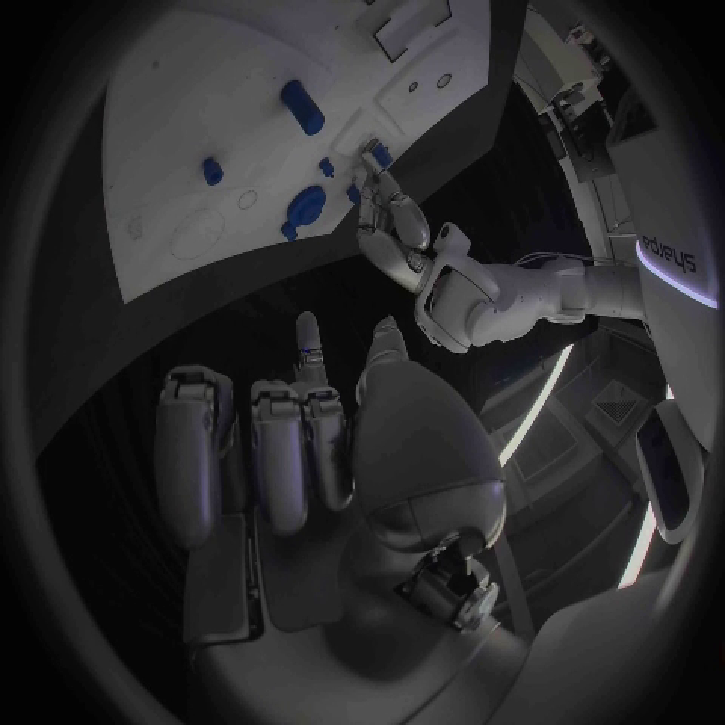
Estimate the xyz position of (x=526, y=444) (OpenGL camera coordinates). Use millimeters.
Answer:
(1815, -716, -1667)

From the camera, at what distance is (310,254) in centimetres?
45.9

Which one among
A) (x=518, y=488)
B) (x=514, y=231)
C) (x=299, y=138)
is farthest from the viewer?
(x=518, y=488)

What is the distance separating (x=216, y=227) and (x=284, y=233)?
0.12 metres

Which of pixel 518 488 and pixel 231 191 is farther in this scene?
pixel 518 488

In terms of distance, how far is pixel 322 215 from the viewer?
1.071 ft

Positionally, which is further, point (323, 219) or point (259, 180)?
point (323, 219)

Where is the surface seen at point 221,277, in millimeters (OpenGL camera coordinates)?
(-212, 106, -263)

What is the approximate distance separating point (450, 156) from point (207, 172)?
55.2 cm

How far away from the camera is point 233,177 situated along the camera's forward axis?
125mm

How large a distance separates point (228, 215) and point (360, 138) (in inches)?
6.66

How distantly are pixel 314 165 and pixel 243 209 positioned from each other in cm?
9.5

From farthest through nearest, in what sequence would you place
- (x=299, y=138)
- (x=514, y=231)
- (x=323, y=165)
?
1. (x=514, y=231)
2. (x=323, y=165)
3. (x=299, y=138)

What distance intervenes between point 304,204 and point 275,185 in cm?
5.7

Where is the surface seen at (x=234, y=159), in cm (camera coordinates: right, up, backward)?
(-9.7, 12.8, -11.1)

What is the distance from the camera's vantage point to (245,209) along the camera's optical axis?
18.6 cm

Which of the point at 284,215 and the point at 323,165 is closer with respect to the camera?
the point at 323,165

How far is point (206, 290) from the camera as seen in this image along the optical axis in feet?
0.84

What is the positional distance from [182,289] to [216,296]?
0.09 m

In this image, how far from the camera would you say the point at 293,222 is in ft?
0.85

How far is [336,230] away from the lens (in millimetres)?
430

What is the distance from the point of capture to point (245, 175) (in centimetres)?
13.3

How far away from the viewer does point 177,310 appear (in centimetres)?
23.0
